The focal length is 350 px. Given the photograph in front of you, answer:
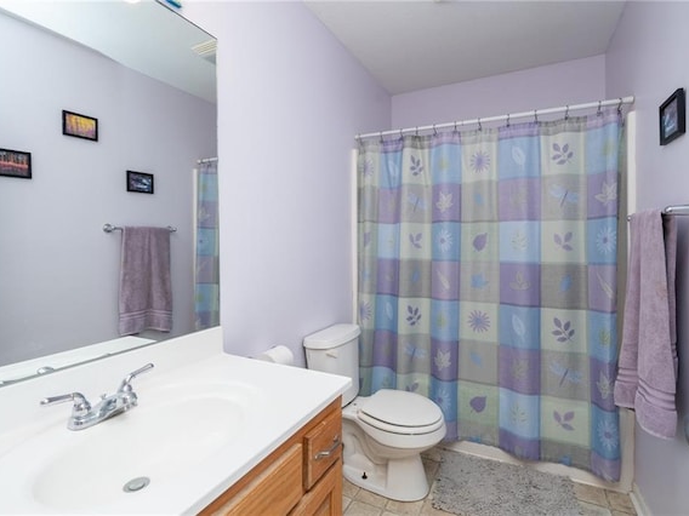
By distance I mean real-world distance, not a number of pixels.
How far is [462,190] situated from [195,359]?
163 centimetres

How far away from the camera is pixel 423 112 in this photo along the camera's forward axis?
2815 mm

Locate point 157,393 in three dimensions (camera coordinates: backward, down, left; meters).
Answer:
(-0.99, 0.38, 0.53)

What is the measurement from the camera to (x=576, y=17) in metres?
1.90

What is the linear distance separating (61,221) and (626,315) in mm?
1912

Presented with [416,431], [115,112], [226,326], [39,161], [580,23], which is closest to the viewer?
[39,161]

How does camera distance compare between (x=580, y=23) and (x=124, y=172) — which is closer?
(x=124, y=172)

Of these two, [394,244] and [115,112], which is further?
[394,244]

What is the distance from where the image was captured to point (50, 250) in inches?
34.7

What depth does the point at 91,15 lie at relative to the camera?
97 cm

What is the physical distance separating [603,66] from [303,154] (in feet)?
6.87

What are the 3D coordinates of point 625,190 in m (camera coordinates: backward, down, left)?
(-1.74, -0.33, -1.39)

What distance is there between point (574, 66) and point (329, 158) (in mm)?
1809

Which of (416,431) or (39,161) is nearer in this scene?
(39,161)

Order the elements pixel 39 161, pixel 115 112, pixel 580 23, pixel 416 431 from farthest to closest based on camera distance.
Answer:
pixel 580 23 > pixel 416 431 > pixel 115 112 > pixel 39 161

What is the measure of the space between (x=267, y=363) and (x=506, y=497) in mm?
1424

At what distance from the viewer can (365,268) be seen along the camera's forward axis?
7.50 ft

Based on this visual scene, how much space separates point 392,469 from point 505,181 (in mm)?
1630

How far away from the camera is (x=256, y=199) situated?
58.6 inches

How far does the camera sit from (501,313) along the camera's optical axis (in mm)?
1953

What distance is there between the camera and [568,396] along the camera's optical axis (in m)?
1.83

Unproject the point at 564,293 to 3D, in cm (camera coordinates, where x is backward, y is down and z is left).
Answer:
(-183, 19, -114)

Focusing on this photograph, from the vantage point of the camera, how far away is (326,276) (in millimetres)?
2049
